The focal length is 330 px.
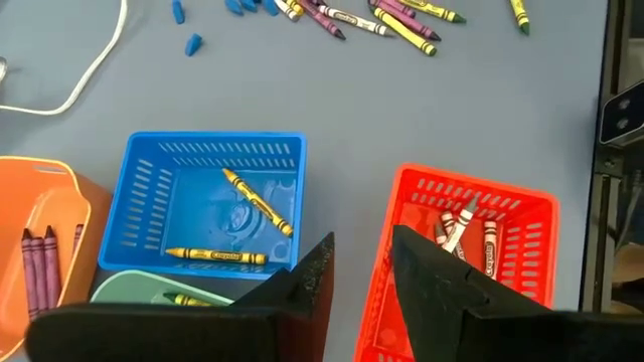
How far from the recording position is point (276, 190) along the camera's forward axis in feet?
0.995

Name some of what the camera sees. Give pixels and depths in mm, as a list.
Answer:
- red tray (468, 241): 274 mm
- orange tray (40, 191): 314 mm
- blue tray (217, 201): 306 mm

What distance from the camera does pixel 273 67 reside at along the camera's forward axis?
0.346 meters

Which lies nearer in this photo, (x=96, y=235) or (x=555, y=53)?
(x=96, y=235)

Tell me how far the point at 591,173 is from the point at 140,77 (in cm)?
46.2

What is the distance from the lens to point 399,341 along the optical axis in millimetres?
257

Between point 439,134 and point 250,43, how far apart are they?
0.738ft

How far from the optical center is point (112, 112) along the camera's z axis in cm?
34.8

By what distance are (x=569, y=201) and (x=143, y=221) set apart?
0.370 m

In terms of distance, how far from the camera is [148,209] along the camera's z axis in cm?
28.5

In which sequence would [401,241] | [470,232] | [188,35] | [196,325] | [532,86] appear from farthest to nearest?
[188,35] > [532,86] > [470,232] > [401,241] > [196,325]

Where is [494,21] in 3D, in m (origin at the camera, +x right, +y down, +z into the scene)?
(0.179, -0.172, 0.340)

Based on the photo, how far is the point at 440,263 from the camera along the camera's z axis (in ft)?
0.251

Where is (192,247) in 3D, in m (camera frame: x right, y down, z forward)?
(-0.120, 0.058, 0.294)

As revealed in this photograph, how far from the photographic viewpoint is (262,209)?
0.293 meters

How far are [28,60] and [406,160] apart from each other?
447 millimetres

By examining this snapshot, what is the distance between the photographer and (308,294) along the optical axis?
6.1 centimetres

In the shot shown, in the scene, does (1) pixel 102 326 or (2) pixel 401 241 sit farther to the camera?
(2) pixel 401 241
